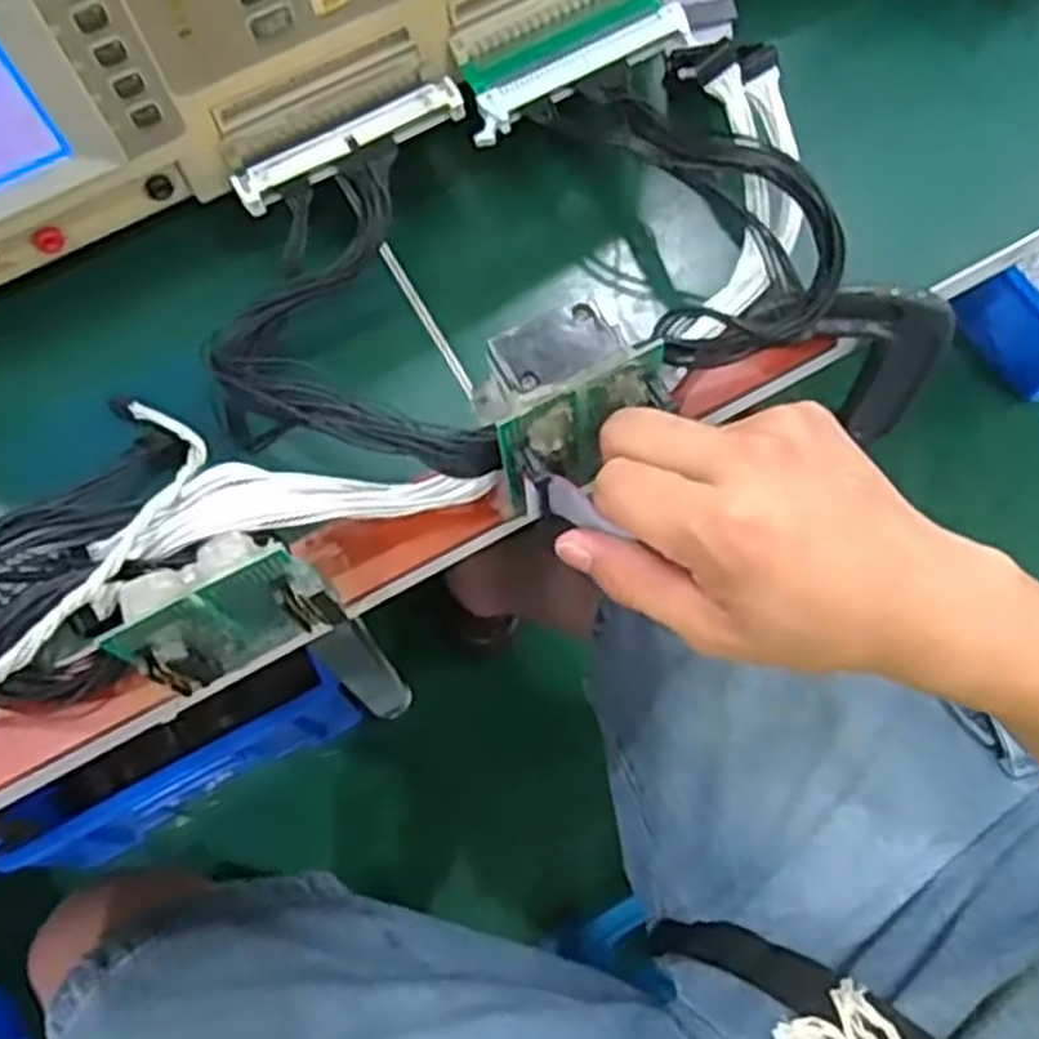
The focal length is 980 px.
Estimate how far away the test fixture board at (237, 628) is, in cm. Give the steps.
Opposite edges: (105, 653), (304, 561)
True span ≈ 7.5 cm
Apparent span = √((304 − 105)² + (653 − 561)²) = 219 px
Distance = focal length × true span ÷ apparent span = 980 × 7.5 ÷ 219 = 33.6 cm
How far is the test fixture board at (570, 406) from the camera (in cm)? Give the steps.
Opposite edges: (480, 421), (661, 342)
True span ≈ 6.7 cm
Apparent span = √((661 − 480)² + (421 − 342)²) = 197 px
Distance = focal length × true span ÷ apparent span = 980 × 6.7 ÷ 197 = 33.3 cm
